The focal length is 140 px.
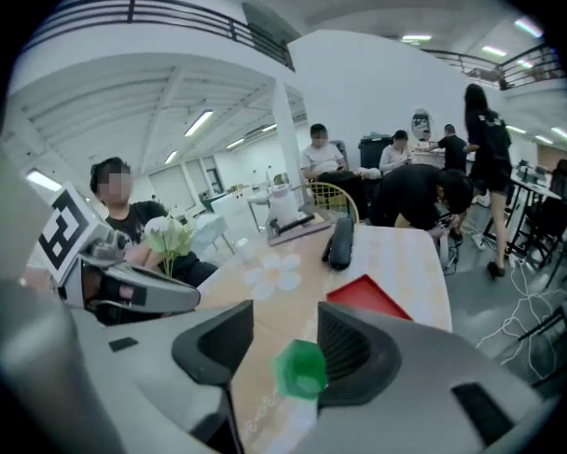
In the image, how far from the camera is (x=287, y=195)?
1.571 feet

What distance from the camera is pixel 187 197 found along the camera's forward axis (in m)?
4.600

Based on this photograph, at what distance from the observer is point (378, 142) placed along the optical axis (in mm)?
1717

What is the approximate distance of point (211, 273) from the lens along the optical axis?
0.647m

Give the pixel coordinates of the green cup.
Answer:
(299, 368)

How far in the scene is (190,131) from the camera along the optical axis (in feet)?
8.013

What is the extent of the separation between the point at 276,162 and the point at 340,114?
2.848 metres

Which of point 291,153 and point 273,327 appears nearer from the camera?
point 273,327

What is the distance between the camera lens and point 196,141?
11.810 ft

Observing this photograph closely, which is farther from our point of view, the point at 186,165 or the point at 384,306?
the point at 186,165

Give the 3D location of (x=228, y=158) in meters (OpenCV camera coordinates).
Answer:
(-2.205, -2.734, 5.063)

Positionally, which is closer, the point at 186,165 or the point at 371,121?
the point at 371,121

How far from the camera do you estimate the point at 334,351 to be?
0.223 feet

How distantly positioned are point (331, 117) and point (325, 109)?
217mm

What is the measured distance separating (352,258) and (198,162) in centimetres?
604.7

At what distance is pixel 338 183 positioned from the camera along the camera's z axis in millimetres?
1260

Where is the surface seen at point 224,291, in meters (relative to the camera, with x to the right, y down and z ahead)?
(-0.168, 0.180, 0.359)

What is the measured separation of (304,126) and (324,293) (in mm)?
4658
